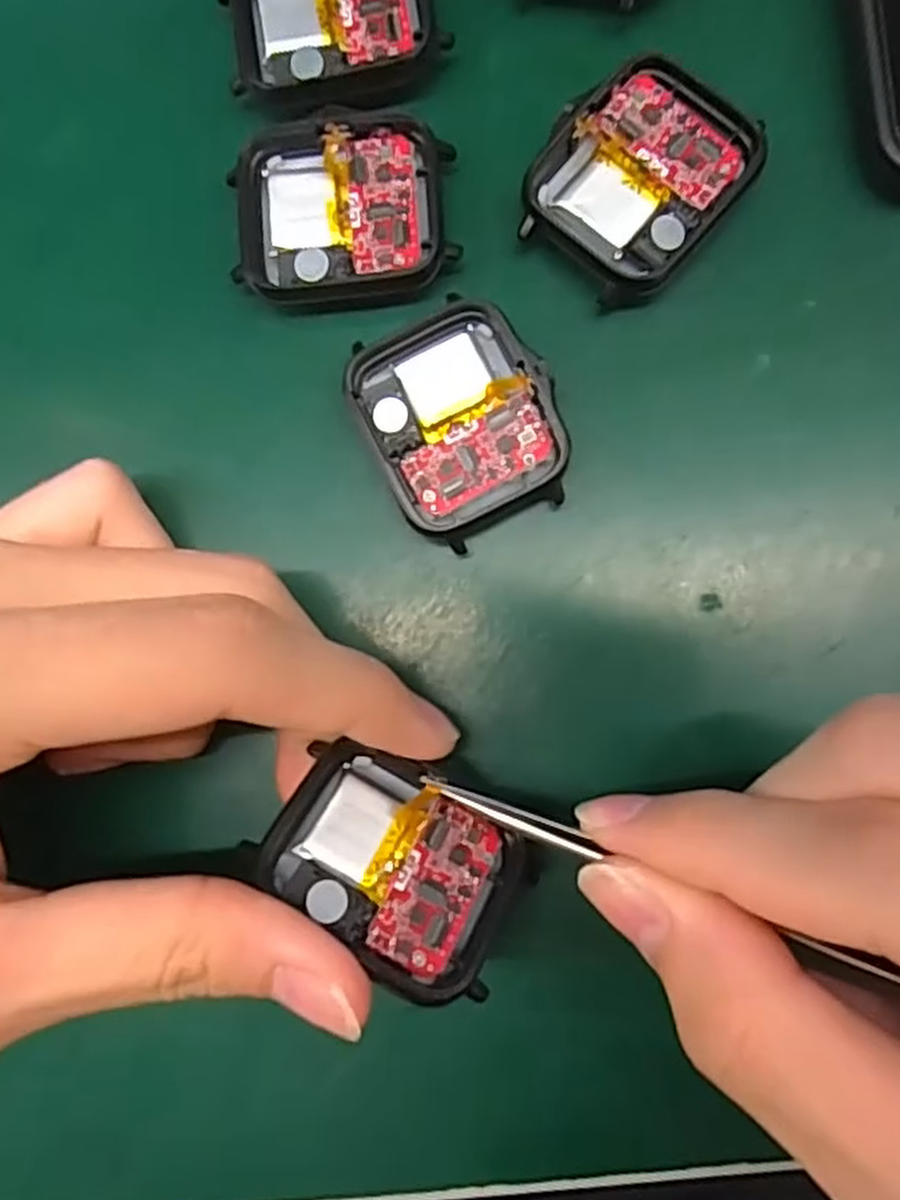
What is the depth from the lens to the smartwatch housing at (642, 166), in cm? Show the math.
Edges: (758, 122), (604, 308)
Real span parallel to the image plane ≈ 5.1 cm
Span in pixels = √((758 - 604)² + (308 - 122)²) = 241 px
Focal length ≈ 790 px
Distance from the camera = focal length · real span / span in pixels = 790 · 5.1 / 241 = 16.7 cm
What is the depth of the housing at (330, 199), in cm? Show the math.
Edges: (238, 250), (462, 250)
Real span parallel to the image plane ≈ 4.8 cm
Span in pixels = 462 - 238 = 224 px
Distance from the camera = focal length · real span / span in pixels = 790 · 4.8 / 224 = 16.9 cm
